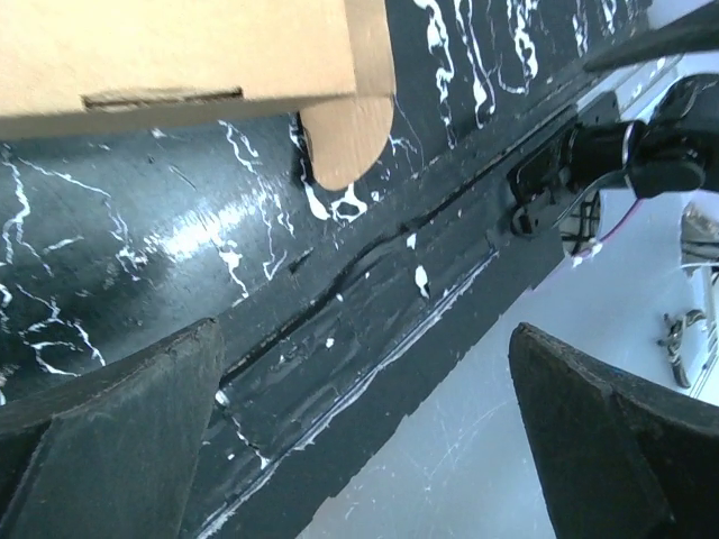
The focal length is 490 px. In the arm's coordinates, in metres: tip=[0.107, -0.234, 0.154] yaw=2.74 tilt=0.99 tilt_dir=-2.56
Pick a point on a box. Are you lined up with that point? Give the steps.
Box: at (28, 67)
Going straight down, the gripper lands at: (194, 285)
Offset right in the image ≈ -0.074 m
Offset up in the image ≈ 0.083 m
Image right, in the arm's axes = (cos(yaw), sin(yaw)) = (cos(2.74), sin(2.74)) = (-0.920, 0.391)
Image up, in the arm's axes = (-sin(yaw), cos(yaw)) = (-0.391, -0.920)
Move = offset right * image right + offset up * image up = -0.074 * (-0.920, 0.391) + 0.083 * (-0.391, -0.920) = (0.036, -0.105) m
New position = tip + move = (0.107, -0.234) + (0.036, -0.105) = (0.143, -0.339) m
Distance to move = sqrt(0.036^2 + (-0.105)^2) = 0.111 m
Lined up (within 0.02 m)? 0.111 >= 0.02, so no
